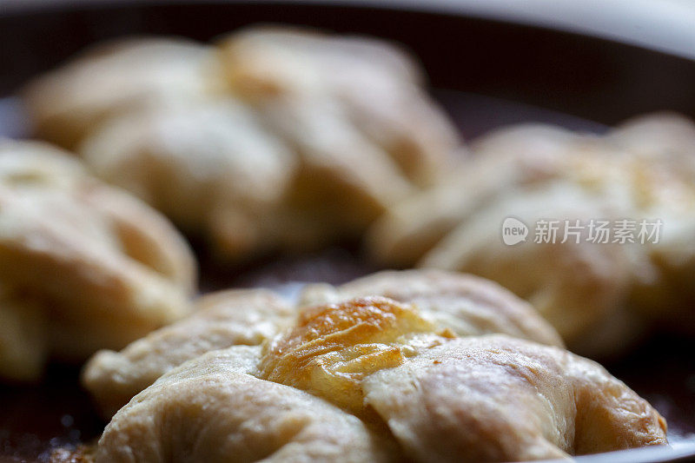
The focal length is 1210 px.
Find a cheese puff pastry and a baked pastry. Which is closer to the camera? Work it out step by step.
Cheese puff pastry: pixel (277, 315), depth ≈ 22.1 cm
Baked pastry: pixel (382, 396), depth ≈ 19.2 cm
Comparison: 19.2 < 22.1
Answer: baked pastry
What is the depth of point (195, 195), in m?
0.281
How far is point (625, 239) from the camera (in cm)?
25.1
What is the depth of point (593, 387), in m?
0.204
